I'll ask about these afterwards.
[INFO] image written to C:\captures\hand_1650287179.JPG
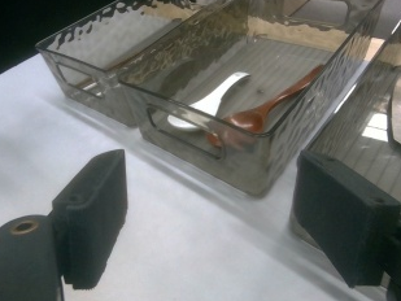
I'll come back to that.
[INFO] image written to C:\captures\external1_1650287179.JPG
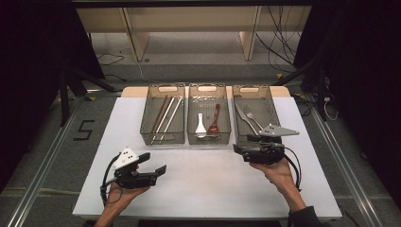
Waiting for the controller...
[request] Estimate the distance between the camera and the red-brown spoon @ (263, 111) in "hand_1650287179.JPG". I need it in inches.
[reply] Estimated at 11.6 inches.
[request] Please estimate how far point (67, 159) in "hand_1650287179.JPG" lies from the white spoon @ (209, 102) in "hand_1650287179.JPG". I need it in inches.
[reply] Approximately 6.6 inches.
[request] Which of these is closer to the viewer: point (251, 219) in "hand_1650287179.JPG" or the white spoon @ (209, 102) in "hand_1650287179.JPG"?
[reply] Should be point (251, 219) in "hand_1650287179.JPG".
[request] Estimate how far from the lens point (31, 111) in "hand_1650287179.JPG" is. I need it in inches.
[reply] It's about 14.8 inches away.
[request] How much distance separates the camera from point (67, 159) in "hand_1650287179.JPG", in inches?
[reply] Point (67, 159) in "hand_1650287179.JPG" sits about 11.9 inches away.
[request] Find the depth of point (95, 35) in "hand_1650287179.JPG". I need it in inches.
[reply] It's about 15.6 inches away.
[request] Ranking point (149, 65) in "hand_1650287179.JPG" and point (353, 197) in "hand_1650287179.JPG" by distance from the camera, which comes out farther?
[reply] Point (149, 65) in "hand_1650287179.JPG" is the farther one.
